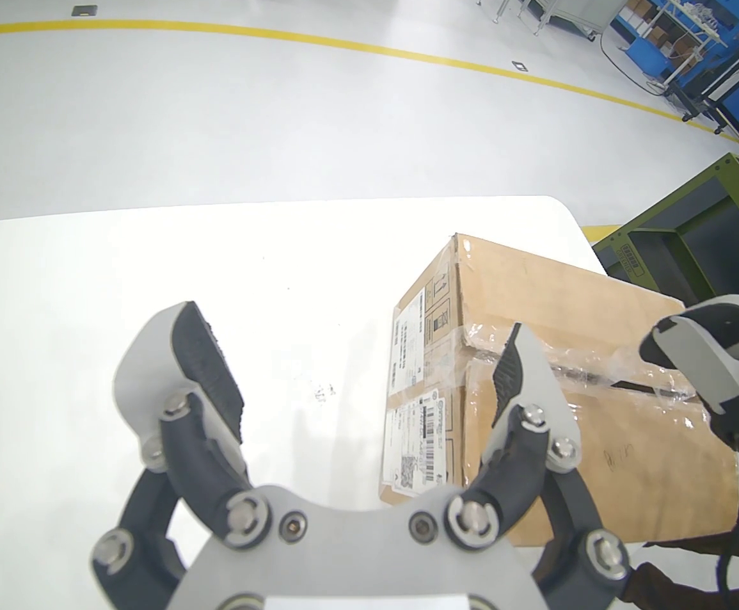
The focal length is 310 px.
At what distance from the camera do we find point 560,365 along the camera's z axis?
0.252 m

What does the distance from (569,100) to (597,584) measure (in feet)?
10.796

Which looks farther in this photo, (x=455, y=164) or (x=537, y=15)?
(x=537, y=15)

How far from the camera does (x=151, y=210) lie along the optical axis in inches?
14.99

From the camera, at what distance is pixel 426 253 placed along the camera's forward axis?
1.587 ft

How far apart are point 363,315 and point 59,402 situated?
335 mm

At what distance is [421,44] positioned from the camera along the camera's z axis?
6.876ft

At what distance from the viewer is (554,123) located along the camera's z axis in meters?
2.143

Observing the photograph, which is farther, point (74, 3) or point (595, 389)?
point (74, 3)

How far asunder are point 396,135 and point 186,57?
109.5 centimetres

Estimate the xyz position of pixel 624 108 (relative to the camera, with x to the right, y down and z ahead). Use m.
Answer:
(2.389, -1.839, 2.738)

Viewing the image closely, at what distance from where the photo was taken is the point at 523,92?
2212 mm

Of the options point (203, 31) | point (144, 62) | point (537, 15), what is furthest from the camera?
point (537, 15)

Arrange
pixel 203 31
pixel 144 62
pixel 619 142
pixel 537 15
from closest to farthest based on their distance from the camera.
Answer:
pixel 144 62 < pixel 203 31 < pixel 619 142 < pixel 537 15

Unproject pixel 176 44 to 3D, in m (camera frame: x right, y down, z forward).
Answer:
(-0.959, -1.300, 1.424)

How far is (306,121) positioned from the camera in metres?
1.451

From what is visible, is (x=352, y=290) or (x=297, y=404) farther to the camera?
(x=352, y=290)

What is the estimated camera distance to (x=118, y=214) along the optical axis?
36.6cm

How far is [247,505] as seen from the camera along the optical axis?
5.9 centimetres

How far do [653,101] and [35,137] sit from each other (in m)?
5.120

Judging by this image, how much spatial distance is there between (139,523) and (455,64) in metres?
2.751

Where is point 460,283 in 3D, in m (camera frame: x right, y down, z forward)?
(0.077, -0.018, 0.260)

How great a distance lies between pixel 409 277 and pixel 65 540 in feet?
1.536
